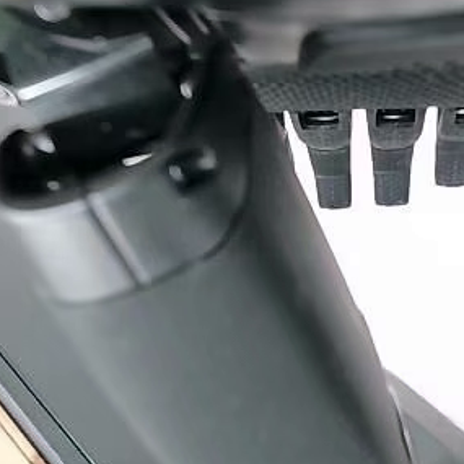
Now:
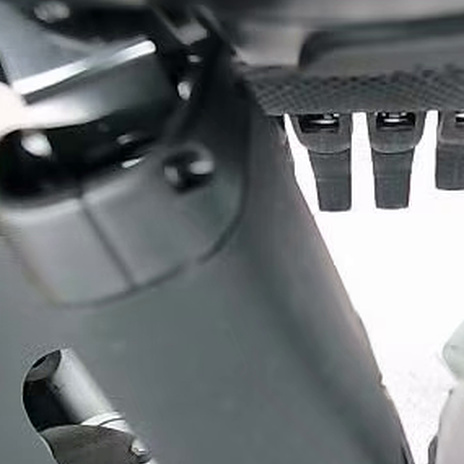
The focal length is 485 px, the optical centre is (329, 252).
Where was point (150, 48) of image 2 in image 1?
moved
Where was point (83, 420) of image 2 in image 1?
hidden
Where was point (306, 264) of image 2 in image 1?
on the gripper
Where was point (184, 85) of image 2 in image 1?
on the gripper
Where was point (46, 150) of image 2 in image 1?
on the gripper
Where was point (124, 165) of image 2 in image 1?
on the gripper
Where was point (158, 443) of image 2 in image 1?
on the gripper
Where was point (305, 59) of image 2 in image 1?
on the gripper
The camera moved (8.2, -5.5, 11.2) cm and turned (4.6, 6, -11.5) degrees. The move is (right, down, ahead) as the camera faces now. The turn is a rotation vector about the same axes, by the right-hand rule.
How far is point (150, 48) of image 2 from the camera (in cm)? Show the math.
In image 1: it moved, so can't triangulate
Depth ≈ 5.1 cm
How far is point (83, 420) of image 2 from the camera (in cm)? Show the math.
In image 1: hidden, so can't triangulate
Depth ≈ 52.8 cm
